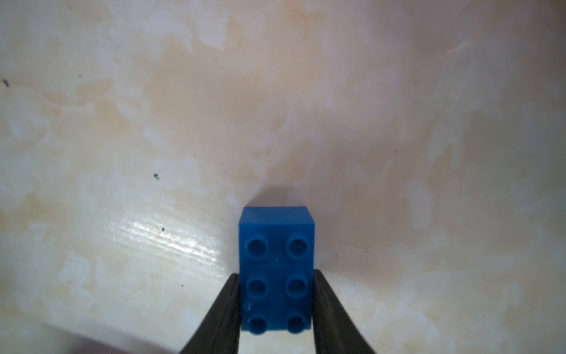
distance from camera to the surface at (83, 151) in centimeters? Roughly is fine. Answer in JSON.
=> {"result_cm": 9}
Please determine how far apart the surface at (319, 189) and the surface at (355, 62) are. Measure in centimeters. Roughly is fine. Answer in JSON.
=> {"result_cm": 6}
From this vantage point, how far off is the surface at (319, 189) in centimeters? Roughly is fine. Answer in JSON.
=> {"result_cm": 10}
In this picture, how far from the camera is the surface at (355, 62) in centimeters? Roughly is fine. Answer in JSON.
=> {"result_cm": 10}
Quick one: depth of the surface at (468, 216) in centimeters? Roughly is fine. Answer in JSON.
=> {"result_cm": 11}
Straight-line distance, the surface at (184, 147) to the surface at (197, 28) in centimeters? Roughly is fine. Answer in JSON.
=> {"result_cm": 5}
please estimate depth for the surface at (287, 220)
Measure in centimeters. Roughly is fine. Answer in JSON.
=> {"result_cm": 9}
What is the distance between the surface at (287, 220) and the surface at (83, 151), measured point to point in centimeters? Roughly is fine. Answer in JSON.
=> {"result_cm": 10}
